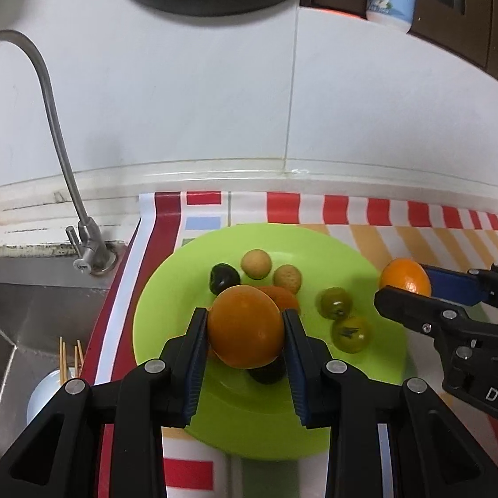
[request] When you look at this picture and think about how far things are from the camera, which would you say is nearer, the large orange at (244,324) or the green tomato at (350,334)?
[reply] The large orange
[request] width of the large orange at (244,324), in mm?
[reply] 30 millimeters
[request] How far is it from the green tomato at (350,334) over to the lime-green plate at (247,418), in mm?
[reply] 93 millimeters
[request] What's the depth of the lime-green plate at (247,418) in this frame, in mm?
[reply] 149 millimeters
